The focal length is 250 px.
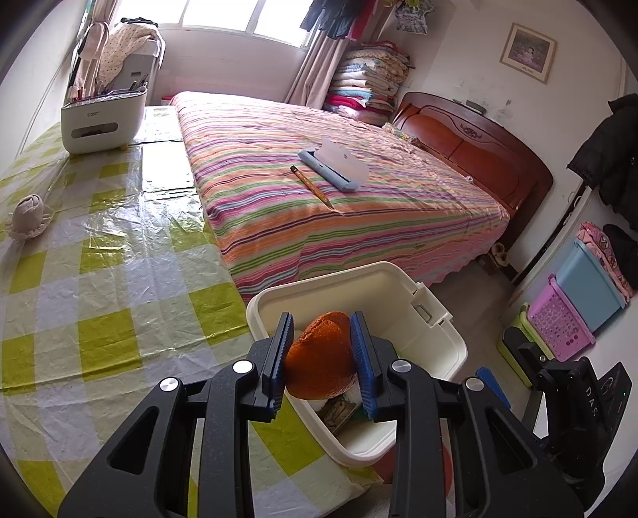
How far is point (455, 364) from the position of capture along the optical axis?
22.7 cm

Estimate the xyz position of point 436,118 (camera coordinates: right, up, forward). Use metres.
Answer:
(1.118, 1.376, 1.884)

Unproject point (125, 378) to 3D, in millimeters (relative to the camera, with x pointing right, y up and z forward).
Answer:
(-138, -82, 117)

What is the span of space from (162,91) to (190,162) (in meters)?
2.352

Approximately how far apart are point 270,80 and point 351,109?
99.2cm

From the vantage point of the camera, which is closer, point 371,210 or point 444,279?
point 371,210

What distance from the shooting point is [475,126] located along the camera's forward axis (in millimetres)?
1614

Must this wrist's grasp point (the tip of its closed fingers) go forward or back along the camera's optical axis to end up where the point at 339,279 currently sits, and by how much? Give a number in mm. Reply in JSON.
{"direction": "forward", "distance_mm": 137}

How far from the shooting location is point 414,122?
2.020 meters

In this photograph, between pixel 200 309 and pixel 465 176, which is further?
pixel 465 176

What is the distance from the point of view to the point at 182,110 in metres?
0.717

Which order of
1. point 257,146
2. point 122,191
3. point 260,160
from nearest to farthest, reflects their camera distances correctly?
point 122,191 → point 260,160 → point 257,146

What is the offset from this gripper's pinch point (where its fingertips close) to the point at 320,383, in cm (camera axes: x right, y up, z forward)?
(0.0, -1.4, -4.0)

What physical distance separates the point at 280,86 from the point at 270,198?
2756 mm

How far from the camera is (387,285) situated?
0.324 m

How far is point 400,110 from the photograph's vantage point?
2.136 m

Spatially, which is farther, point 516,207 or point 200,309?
point 516,207

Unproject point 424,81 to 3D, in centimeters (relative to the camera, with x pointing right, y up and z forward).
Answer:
(110.7, 191.9, 191.7)

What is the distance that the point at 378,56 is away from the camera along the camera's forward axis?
6.051 ft

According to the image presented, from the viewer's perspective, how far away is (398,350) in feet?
1.070

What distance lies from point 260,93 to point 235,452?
3000 mm

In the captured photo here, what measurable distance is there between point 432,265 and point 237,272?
72.0 centimetres

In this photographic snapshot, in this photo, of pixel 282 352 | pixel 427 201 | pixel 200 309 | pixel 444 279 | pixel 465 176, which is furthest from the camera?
pixel 465 176

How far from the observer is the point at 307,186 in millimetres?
420

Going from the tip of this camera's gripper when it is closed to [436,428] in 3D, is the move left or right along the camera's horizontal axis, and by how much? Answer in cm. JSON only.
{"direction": "right", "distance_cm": 3.1}

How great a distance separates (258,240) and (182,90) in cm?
257.9

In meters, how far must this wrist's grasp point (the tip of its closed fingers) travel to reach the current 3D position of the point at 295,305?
0.113
